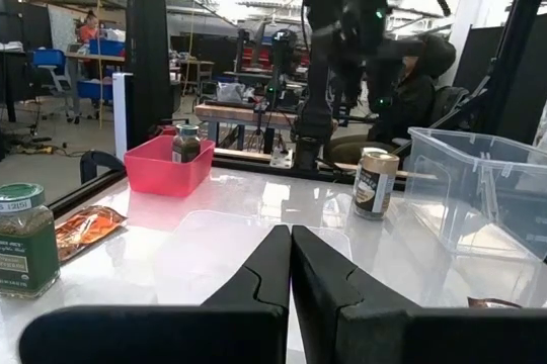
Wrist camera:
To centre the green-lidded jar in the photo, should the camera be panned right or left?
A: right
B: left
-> B
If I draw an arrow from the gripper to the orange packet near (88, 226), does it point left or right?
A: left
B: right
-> A
